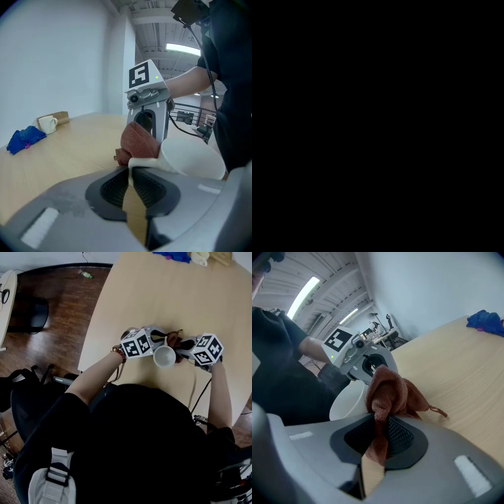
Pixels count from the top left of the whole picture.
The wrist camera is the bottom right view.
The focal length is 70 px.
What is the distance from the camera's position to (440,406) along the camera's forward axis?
0.108 meters

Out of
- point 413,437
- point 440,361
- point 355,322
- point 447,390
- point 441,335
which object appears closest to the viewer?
point 413,437

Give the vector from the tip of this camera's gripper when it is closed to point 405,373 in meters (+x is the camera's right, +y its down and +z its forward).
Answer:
(0.094, -0.065, 0.131)

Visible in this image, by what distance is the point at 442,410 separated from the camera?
103mm

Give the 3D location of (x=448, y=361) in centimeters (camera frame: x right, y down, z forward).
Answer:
(19.9, -4.8, 15.9)

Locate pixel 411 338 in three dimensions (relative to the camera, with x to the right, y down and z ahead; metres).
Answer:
(0.930, -1.105, 1.831)

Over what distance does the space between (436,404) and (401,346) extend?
1.301ft

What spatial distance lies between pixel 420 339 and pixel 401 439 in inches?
17.92

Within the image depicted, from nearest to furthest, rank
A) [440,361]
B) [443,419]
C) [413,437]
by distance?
1. [413,437]
2. [443,419]
3. [440,361]

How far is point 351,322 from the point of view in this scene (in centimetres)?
317.4

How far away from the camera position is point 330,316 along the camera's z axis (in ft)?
8.540

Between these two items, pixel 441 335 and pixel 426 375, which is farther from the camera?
pixel 441 335

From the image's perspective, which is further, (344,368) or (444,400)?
(344,368)

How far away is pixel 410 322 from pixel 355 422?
75.16 inches

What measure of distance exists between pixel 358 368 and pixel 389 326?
2972mm

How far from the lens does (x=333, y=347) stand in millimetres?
143

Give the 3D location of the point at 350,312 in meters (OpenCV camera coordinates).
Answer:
(-1.409, -3.279, 2.909)

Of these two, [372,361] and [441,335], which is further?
[441,335]

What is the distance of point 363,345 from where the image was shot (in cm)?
15.4

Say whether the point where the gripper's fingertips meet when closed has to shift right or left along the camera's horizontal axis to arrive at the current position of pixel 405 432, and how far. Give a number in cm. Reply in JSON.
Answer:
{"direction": "right", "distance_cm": 2.9}

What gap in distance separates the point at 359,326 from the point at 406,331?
2.647 m

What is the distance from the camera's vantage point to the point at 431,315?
63.9 centimetres

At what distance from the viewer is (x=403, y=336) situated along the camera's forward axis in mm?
2342

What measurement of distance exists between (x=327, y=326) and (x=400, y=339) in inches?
145.69

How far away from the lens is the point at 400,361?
1.013 ft

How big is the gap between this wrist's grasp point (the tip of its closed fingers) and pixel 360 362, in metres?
0.106

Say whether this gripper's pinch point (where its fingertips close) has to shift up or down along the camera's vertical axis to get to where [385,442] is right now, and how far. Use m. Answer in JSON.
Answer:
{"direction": "down", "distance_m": 0.040}
